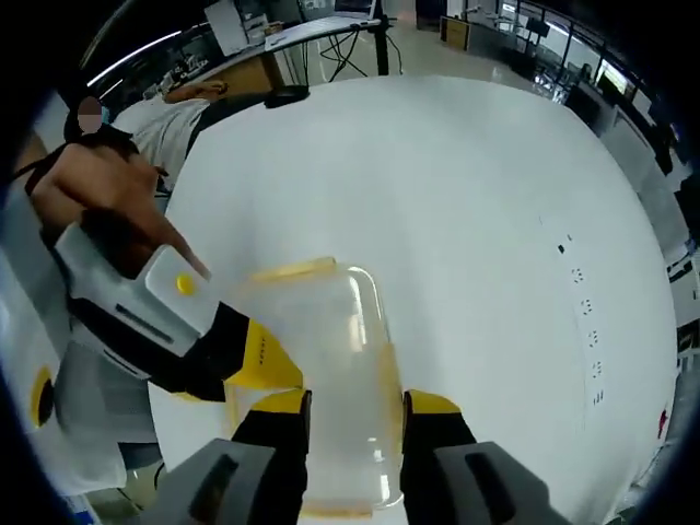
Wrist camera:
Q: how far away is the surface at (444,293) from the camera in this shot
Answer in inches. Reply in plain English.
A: About 8.1 inches from the camera.
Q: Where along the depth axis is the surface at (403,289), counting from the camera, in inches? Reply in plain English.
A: Somewhere near 8.4 inches.
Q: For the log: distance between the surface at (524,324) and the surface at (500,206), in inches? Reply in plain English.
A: Looks like 5.6 inches.
